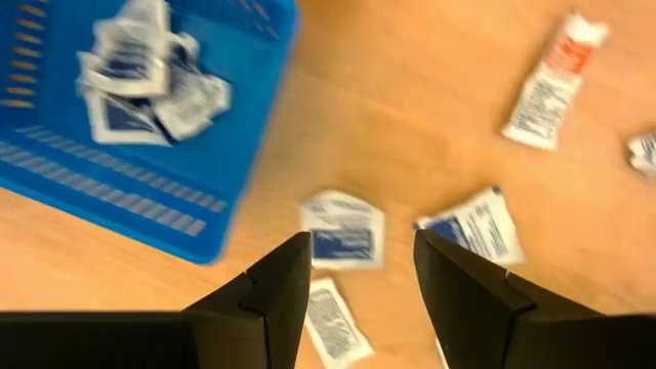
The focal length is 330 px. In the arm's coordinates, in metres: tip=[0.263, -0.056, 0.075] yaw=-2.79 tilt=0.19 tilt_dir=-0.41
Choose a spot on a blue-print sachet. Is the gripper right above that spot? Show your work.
Blue-print sachet: pixel (343, 228)
Going straight down, the gripper lands at: (368, 186)
Error right in the picture ≈ -0.013 m
Error up in the picture ≈ -0.024 m
Picture right, in the arm's axes = (cos(yaw), sin(yaw)) = (cos(-2.79), sin(-2.79)) = (-0.939, -0.344)
Picture up, in the arm's axes = (-sin(yaw), cos(yaw)) = (0.344, -0.939)
Move = error right * picture right + error up * picture up = -0.013 * (-0.939, -0.344) + (-0.024) * (0.344, -0.939) = (0.004, 0.027) m
Goal = tip + move = (0.263, -0.056) + (0.004, 0.027) = (0.267, -0.029) m
Distance to move = sqrt(0.004^2 + 0.027^2) = 0.027 m
Lined up (within 0.02 m)? 0.027 >= 0.02, so no
